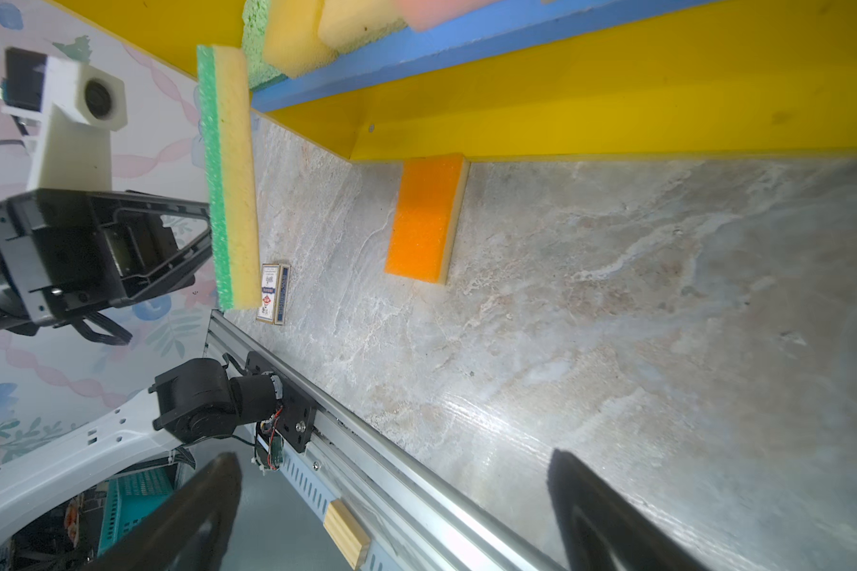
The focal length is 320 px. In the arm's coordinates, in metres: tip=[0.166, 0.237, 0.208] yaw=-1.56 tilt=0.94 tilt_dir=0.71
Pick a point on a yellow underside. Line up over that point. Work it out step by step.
Yellow underside: at (729, 76)
Going straight down, the gripper lands at: (564, 399)
Error right in the image ~ 0.112 m
Error up in the image ~ 0.180 m
Image right, in the arm's axes = (cos(yaw), sin(yaw)) = (cos(-1.56), sin(-1.56)) = (0.011, -1.000)
Image up, in the arm's axes = (-sin(yaw), cos(yaw)) = (1.000, 0.011)
Move = error right * image right + error up * image up = 0.112 * (0.011, -1.000) + 0.180 * (1.000, 0.011) = (0.181, -0.110) m
New position = tip + move = (0.166, 0.237) + (0.181, -0.110) = (0.347, 0.127) m
Length of the move = sqrt(0.181**2 + (-0.110)**2) = 0.212 m
Lined up before moving (within 0.02 m)? 0.212 >= 0.02, so no
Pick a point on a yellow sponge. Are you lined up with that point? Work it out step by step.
Yellow sponge: at (356, 22)
Going straight down, the gripper lands at: (564, 399)
Error right in the image ~ -0.050 m
Error up in the image ~ 0.211 m
Image right, in the arm's axes = (cos(yaw), sin(yaw)) = (cos(-1.56), sin(-1.56)) = (0.011, -1.000)
Image up, in the arm's axes = (-sin(yaw), cos(yaw)) = (1.000, 0.011)
Move = error right * image right + error up * image up = -0.050 * (0.011, -1.000) + 0.211 * (1.000, 0.011) = (0.210, 0.052) m
New position = tip + move = (0.166, 0.237) + (0.210, 0.052) = (0.376, 0.289) m
Length of the move = sqrt(0.210**2 + 0.052**2) = 0.216 m
Lined up (within 0.02 m)? 0.216 >= 0.02, so no
